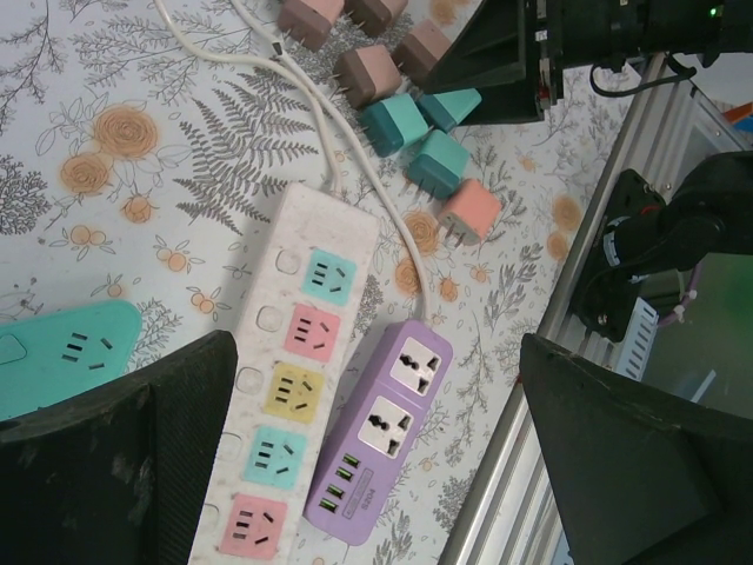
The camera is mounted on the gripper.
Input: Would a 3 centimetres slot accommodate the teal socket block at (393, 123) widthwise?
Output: no
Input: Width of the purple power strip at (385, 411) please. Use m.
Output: 0.056 metres
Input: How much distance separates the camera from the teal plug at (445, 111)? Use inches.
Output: 15.7 inches
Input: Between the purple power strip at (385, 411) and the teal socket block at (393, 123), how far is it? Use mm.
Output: 231 millimetres
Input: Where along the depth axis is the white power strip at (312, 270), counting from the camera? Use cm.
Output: 32.7 centimetres
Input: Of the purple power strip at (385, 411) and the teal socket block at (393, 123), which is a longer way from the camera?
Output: the teal socket block
